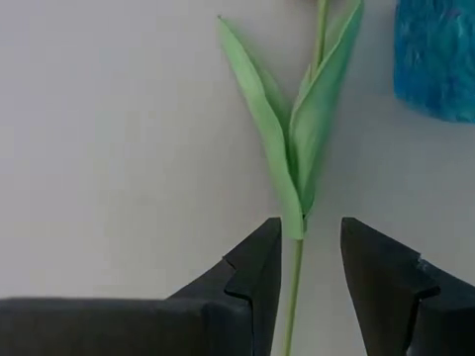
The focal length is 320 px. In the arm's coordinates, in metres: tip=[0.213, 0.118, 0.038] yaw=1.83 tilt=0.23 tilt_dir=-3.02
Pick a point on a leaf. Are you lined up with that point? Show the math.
Leaf: pixel (246, 73)
Where the gripper would land: (308, 219)
Offset right in the image ≈ -0.025 m
Offset up in the image ≈ 0.061 m
Image right, in the arm's axes = (cos(yaw), sin(yaw)) = (cos(1.83), sin(1.83)) = (-0.256, 0.967)
Image up, in the arm's axes = (-sin(yaw), cos(yaw)) = (-0.967, -0.256)
Move = offset right × image right + offset up × image up = -0.025 × (-0.256, 0.967) + 0.061 × (-0.967, -0.256) = (-0.053, -0.040) m
New position = tip + move = (0.213, 0.118) + (-0.053, -0.040) = (0.160, 0.078) m
Distance to move = √((-0.053)² + (-0.040)²) = 0.066 m
Lined up (within 0.02 m)? 0.066 ≥ 0.02, so no
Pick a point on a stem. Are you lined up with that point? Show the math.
Stem: pixel (297, 241)
Where the gripper would land: (308, 219)
Offset right in the image ≈ -0.004 m
Offset up in the image ≈ -0.014 m
Image right, in the arm's axes = (cos(yaw), sin(yaw)) = (cos(1.83), sin(1.83)) = (-0.256, 0.967)
Image up, in the arm's axes = (-sin(yaw), cos(yaw)) = (-0.967, -0.256)
Move = offset right × image right + offset up × image up = -0.004 × (-0.256, 0.967) + (-0.014) × (-0.967, -0.256) = (0.015, 0.000) m
New position = tip + move = (0.213, 0.118) + (0.015, 0.000) = (0.228, 0.118) m
Distance to move = √(0.015² + 0.000²) = 0.015 m
Lined up (within 0.02 m)? 0.015 < 0.02, so yes
